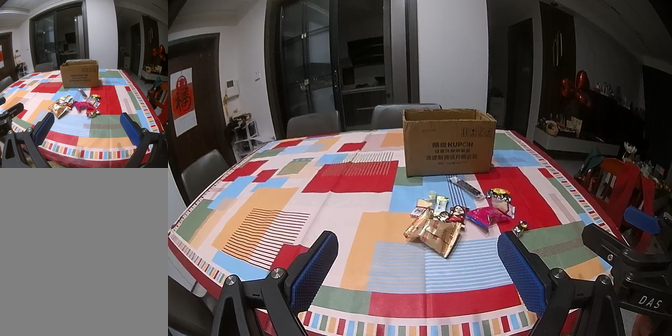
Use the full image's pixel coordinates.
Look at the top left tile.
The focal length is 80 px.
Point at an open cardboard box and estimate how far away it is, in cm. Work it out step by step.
Pixel: (80, 75)
Opposite edges: (60, 74), (98, 73)
Span in pixels = √((98 - 60)² + (74 - 73)²) = 38 px
Physical span ≈ 23.4 cm
Depth = focal length × physical span / span in pixels = 80 × 23.4 / 38 = 49.3 cm
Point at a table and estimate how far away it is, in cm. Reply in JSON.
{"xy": [112, 124], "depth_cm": 26.9}
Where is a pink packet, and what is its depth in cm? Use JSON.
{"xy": [84, 105], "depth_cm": 33.9}
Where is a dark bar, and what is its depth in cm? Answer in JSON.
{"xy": [82, 92], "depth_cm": 44.5}
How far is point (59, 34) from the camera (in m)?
3.136
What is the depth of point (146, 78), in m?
1.907
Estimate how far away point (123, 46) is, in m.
3.101
